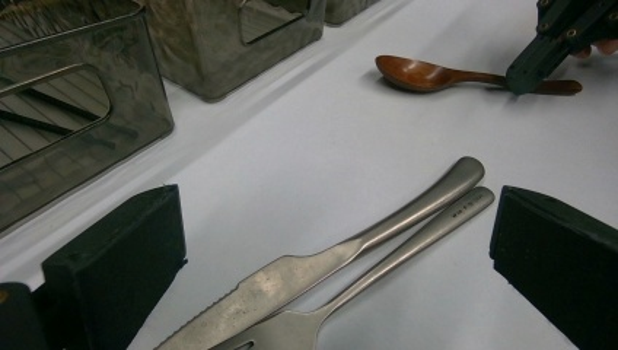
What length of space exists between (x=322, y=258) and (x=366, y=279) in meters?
0.023

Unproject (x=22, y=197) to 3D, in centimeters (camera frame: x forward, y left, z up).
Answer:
(15.6, 14.2, -1.1)

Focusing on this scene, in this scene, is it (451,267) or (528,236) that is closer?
(528,236)

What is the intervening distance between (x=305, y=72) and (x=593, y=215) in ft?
0.725

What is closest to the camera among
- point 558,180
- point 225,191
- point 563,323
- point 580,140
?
point 563,323

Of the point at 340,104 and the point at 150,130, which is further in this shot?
the point at 340,104

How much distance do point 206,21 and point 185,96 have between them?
6.1 centimetres

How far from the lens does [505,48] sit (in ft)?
1.055

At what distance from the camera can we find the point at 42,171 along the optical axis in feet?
0.514

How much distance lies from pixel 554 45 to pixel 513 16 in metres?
0.192

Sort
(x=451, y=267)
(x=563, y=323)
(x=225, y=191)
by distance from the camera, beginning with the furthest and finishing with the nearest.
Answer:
1. (x=225, y=191)
2. (x=451, y=267)
3. (x=563, y=323)

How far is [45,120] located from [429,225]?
0.824 ft

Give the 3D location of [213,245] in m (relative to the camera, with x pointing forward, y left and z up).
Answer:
(0.158, 0.048, -0.035)

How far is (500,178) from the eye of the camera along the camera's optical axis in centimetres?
20.1

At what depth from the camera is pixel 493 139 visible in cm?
22.6

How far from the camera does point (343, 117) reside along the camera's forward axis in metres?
0.232

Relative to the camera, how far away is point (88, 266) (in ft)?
0.174

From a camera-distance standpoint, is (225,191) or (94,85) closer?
(225,191)

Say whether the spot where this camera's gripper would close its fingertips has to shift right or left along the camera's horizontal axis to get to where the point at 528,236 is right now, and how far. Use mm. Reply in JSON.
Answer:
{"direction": "right", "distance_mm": 40}

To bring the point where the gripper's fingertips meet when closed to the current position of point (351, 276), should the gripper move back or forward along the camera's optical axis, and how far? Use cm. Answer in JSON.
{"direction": "forward", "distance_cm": 3.8}

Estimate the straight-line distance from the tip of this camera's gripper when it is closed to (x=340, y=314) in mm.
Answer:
61

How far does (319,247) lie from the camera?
0.531ft

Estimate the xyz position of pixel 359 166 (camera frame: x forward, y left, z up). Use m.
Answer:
(0.200, -0.032, 0.005)

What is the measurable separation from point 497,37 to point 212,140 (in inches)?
12.67

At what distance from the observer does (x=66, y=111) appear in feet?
0.707

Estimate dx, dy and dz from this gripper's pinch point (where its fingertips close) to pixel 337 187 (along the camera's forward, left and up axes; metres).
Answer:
(0.075, -0.007, 0.000)

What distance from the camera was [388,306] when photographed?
14.3 centimetres
